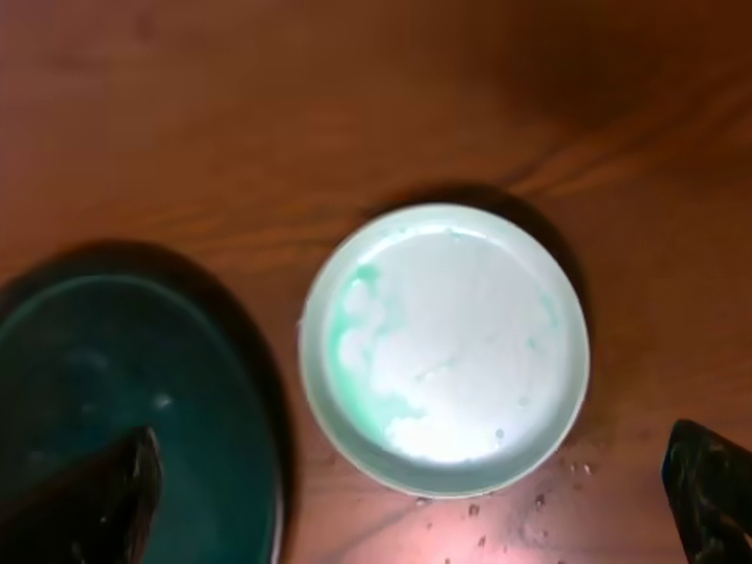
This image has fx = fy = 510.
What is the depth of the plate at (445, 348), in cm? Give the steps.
Actual size ≈ 18.9 cm
Opposite edges: (432, 205), (456, 497)
Size in pixels = √((456 - 432)² + (497 - 205)²) = 293 px
Depth = focal length · actual size / size in pixels = 510 · 18.9 / 293 = 32.9 cm
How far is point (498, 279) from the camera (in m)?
0.34
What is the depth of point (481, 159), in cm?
35.8
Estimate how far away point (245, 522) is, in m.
0.37
